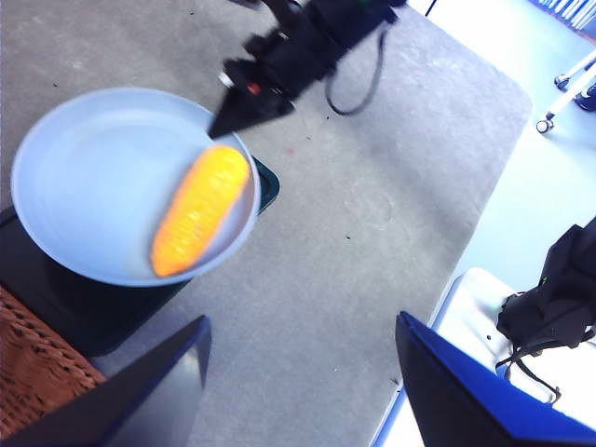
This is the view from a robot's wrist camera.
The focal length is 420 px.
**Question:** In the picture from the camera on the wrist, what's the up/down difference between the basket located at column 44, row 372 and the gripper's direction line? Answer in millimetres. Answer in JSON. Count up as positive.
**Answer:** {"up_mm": -136}

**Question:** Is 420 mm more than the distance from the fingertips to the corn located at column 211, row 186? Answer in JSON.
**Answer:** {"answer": true}

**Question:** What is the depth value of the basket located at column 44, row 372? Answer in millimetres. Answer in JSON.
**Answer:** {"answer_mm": 304}

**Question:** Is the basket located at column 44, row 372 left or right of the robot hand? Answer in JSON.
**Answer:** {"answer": "left"}

